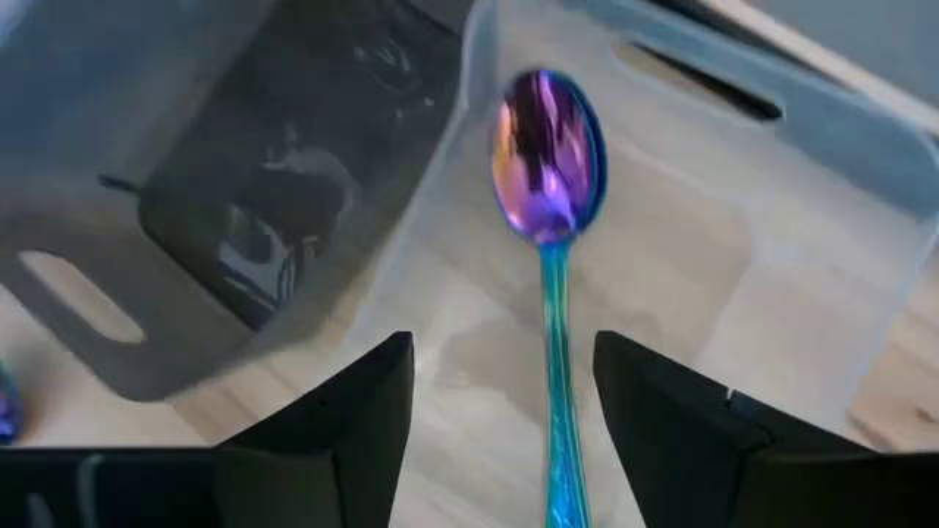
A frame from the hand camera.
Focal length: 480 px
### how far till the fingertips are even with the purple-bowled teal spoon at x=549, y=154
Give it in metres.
0.089 m

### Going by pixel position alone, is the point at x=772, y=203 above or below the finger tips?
Above

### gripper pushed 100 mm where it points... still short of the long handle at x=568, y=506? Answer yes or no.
No

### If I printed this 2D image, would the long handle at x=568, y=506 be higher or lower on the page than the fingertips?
Lower

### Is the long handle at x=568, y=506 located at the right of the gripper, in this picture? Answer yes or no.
Yes

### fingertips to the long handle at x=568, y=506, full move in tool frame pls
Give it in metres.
0.031 m right, 0.102 m down, 0.049 m forward

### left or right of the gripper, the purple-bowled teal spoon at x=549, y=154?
Right

